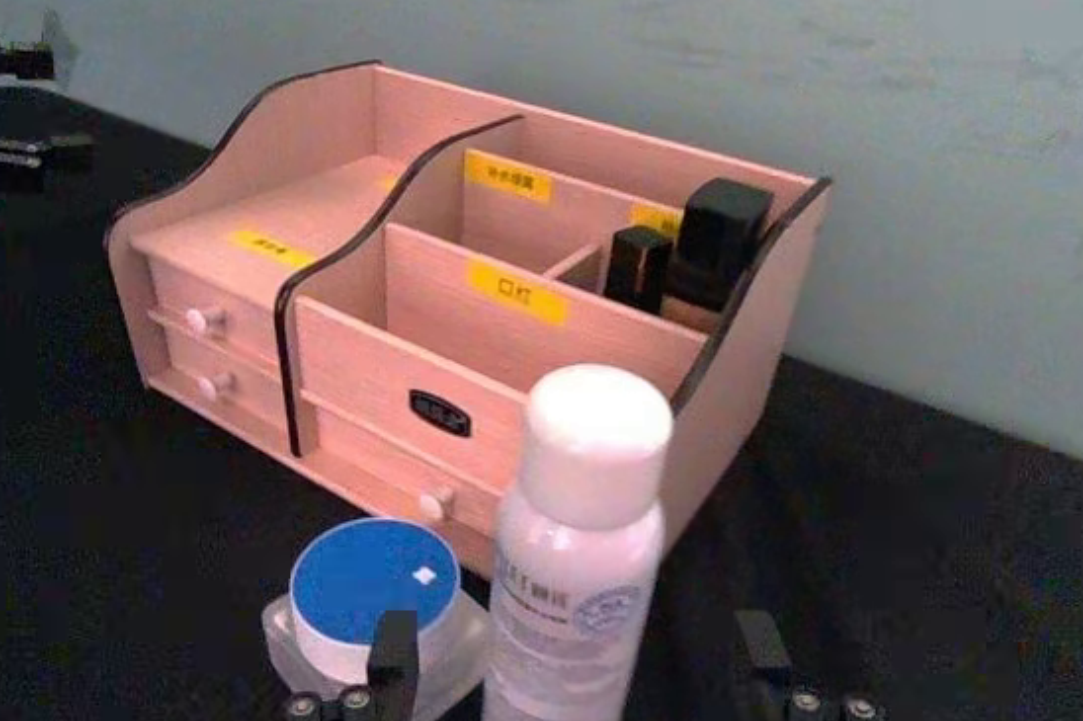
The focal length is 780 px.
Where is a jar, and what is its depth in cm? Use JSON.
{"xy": [370, 597], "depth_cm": 24.3}
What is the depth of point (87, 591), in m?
0.304
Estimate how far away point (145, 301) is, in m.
0.384
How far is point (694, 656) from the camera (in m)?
0.300
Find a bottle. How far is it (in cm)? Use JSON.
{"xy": [568, 589], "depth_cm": 18.9}
